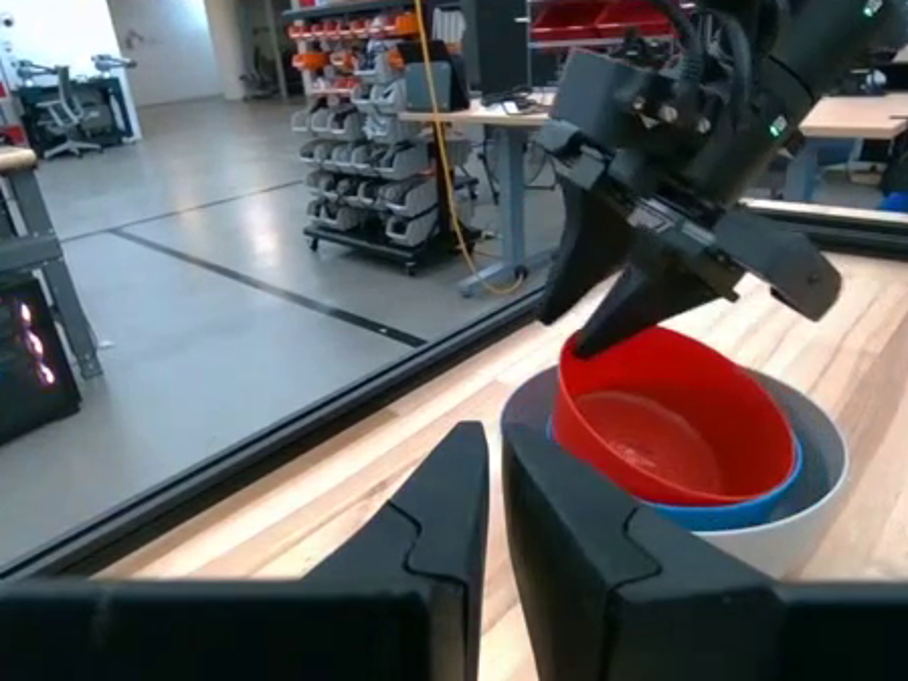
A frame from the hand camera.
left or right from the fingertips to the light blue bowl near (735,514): right
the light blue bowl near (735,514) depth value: 246 millimetres
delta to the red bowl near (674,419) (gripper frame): right by 110 millimetres, down by 94 millimetres, forward by 202 millimetres
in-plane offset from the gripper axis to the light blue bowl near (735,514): right by 102 millimetres, down by 89 millimetres
